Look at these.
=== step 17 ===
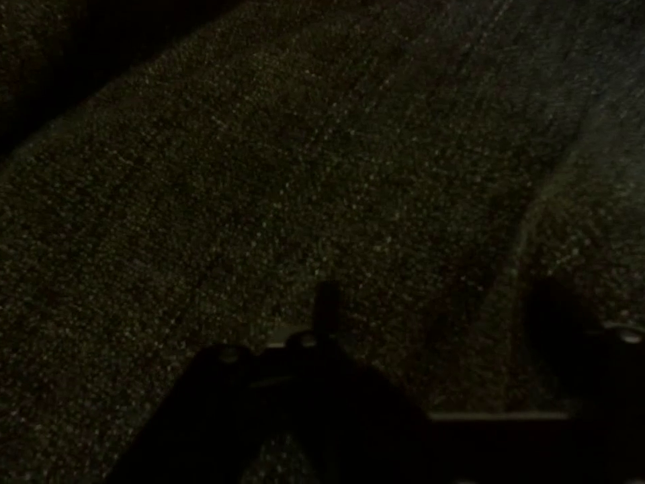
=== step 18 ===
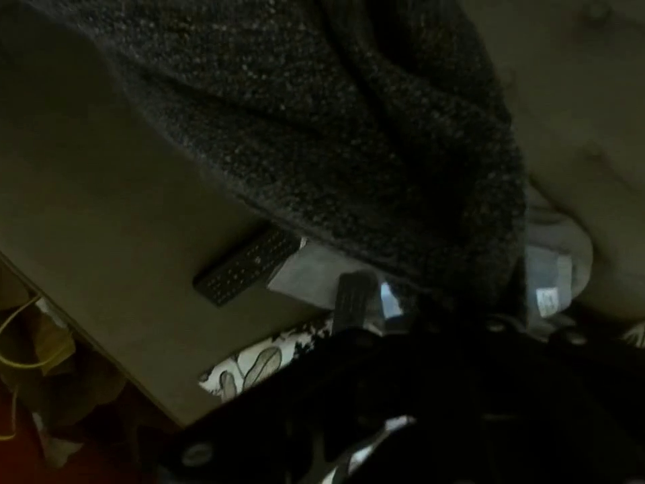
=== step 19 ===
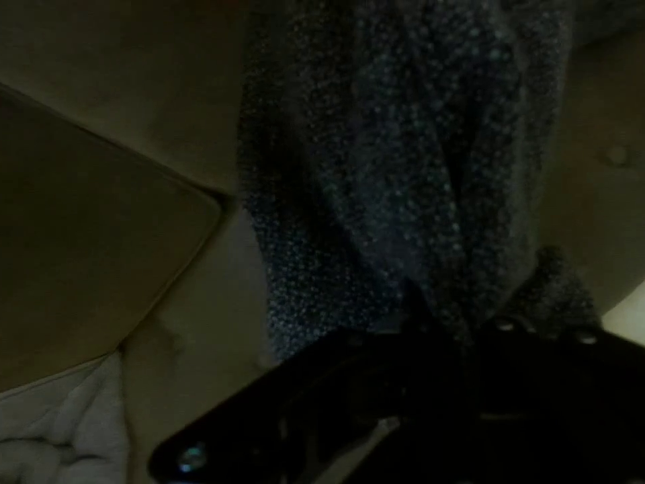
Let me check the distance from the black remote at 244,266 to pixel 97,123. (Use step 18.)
24.1 cm
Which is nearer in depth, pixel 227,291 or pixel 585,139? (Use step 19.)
pixel 585,139
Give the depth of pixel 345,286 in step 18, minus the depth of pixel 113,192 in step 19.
25.0 cm
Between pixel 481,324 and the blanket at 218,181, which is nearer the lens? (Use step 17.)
pixel 481,324
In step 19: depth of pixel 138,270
55.5 cm
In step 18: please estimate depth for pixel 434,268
14.0 cm
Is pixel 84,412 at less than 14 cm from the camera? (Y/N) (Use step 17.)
N
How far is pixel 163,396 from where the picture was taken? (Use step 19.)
60.7 cm
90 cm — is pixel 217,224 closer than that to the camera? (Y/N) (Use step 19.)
Y
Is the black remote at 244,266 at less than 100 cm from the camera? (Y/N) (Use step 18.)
Y
